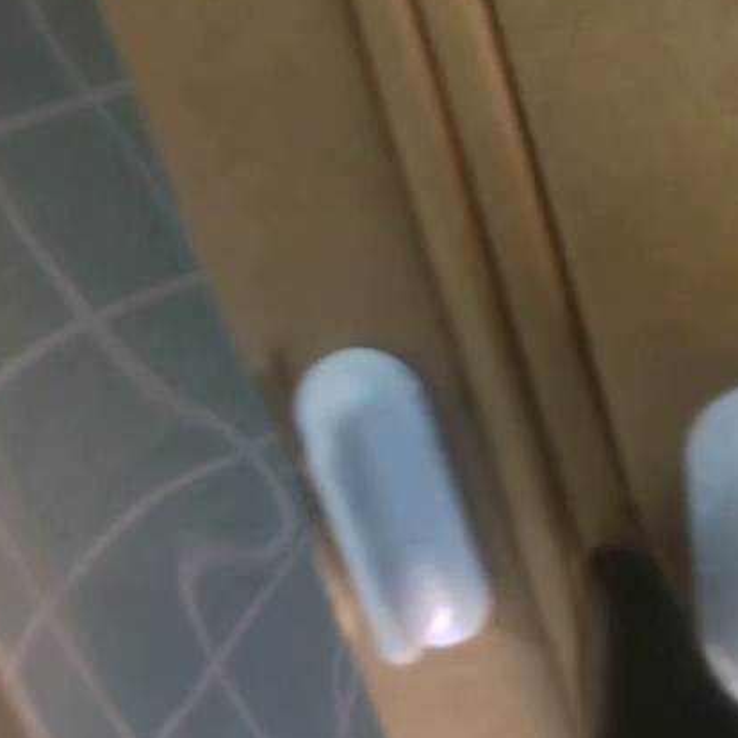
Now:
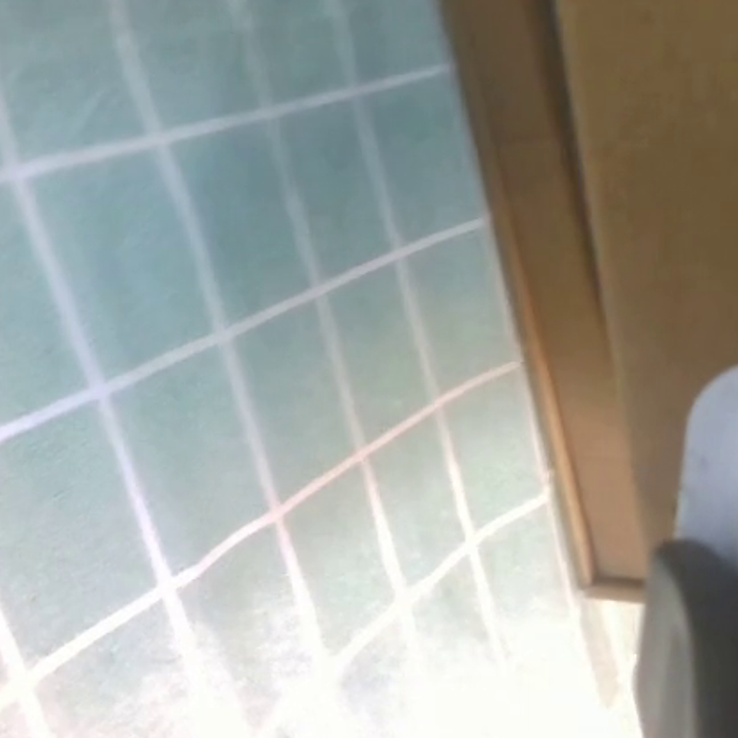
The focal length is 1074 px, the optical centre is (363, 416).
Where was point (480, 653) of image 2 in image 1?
out of view
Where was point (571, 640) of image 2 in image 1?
out of view
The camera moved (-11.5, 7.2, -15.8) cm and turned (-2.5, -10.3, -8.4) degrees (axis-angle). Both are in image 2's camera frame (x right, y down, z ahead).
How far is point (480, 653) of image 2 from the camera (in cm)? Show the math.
Same point in image 1: out of view, so can't triangulate
Depth by eye ≈ 35.0 cm
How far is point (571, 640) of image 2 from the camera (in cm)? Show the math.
Same point in image 1: out of view, so can't triangulate
Depth by eye ≈ 39.7 cm
